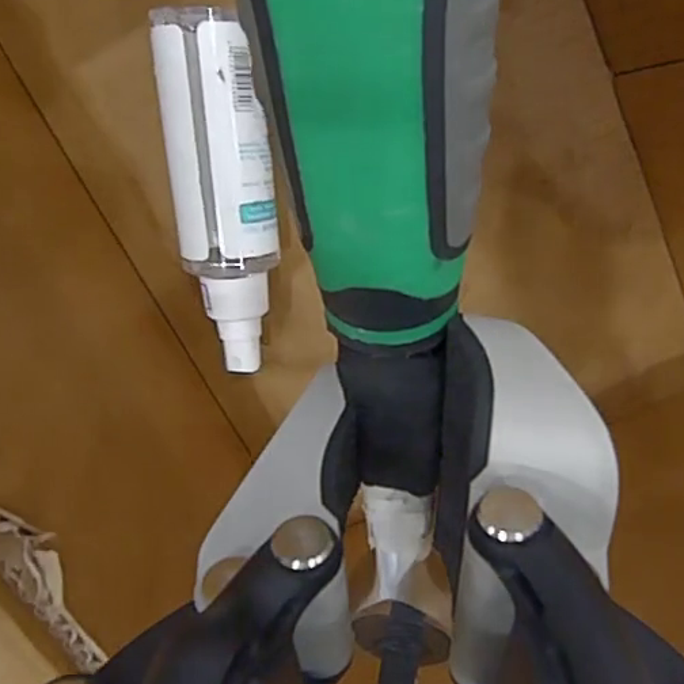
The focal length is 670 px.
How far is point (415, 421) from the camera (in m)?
0.114
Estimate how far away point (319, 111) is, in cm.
7.9
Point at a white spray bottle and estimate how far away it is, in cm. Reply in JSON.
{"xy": [217, 152], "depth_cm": 24.3}
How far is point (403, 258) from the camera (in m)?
0.097
